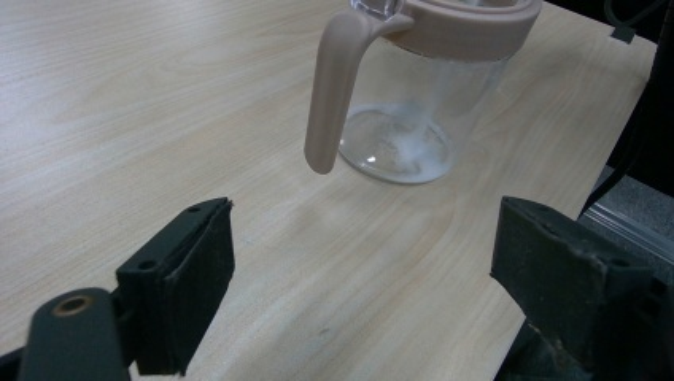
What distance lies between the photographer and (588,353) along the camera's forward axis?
2.53 inches

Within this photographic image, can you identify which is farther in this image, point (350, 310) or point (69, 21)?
point (69, 21)

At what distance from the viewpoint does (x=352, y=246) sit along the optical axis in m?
0.163

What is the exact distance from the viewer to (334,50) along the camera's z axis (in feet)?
0.399

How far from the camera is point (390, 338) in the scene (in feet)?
0.448

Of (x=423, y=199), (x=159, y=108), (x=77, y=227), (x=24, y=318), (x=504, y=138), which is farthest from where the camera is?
(x=504, y=138)

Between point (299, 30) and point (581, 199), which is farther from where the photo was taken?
point (299, 30)

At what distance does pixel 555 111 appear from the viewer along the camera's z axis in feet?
0.863

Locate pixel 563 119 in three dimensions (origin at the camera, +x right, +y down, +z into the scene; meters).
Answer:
(0.170, -0.054, 0.258)

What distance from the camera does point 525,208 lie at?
84 millimetres

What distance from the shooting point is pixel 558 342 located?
0.072 meters

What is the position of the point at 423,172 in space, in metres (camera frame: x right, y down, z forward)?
(0.047, -0.010, 0.186)

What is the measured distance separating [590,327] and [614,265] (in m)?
0.013

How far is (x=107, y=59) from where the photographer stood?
0.776 ft

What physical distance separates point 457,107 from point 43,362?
0.523ft

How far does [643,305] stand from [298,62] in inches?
9.91

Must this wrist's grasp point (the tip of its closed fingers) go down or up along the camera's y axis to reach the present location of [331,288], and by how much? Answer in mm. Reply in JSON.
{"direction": "down", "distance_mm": 34}

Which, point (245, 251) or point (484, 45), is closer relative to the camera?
point (484, 45)

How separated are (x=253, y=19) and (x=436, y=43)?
23.0 centimetres

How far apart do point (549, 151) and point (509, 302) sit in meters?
0.126

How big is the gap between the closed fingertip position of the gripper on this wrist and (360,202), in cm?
6.8

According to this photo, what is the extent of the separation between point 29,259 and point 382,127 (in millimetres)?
161

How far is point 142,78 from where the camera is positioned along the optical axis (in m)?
0.227

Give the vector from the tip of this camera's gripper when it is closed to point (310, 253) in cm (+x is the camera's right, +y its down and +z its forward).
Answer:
(-2.2, 2.1, 4.4)

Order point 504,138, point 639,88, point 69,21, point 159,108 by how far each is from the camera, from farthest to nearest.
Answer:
1. point 639,88
2. point 69,21
3. point 504,138
4. point 159,108

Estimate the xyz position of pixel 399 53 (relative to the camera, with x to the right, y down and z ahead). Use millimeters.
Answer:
(26, -57, 142)

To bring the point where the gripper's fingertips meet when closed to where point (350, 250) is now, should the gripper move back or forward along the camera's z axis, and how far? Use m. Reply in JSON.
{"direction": "forward", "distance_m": 0.048}
